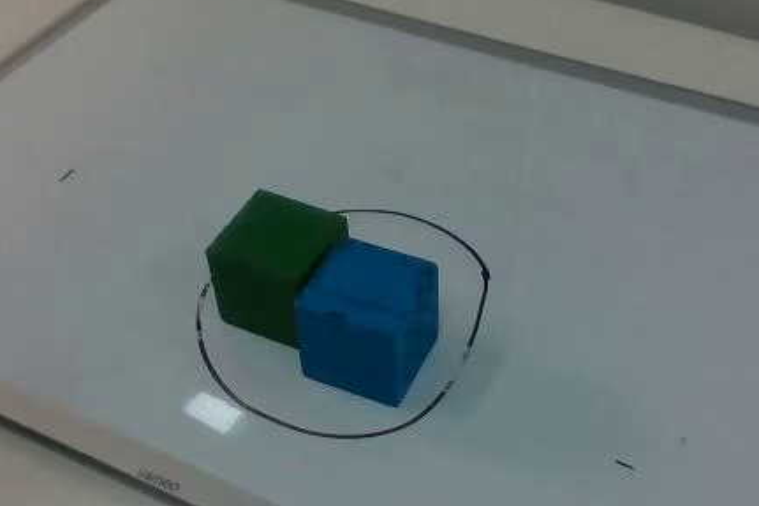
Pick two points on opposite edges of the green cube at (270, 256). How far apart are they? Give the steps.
Actual span ≈ 6.6 cm
Edge pixels: (238, 327), (296, 201)
Span in pixels = √((296 − 238)² + (327 − 201)²) = 139 px
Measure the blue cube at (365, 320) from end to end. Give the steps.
Actual span ≈ 6.7 cm
Edge pixels: (342, 389), (390, 251)
Span in pixels = √((390 − 342)² + (389 − 251)²) = 146 px
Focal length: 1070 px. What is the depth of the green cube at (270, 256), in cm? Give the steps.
Depth = focal length × actual span ÷ span in pixels = 1070 × 6.6 ÷ 139 = 50.8 cm
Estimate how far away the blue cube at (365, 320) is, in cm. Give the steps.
Depth = focal length × actual span ÷ span in pixels = 1070 × 6.7 ÷ 146 = 49.1 cm
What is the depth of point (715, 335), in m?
0.52
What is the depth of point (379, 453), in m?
0.47
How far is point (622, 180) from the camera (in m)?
0.59
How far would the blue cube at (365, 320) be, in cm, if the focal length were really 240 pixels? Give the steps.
Depth = focal length × actual span ÷ span in pixels = 240 × 6.7 ÷ 146 = 11.0 cm
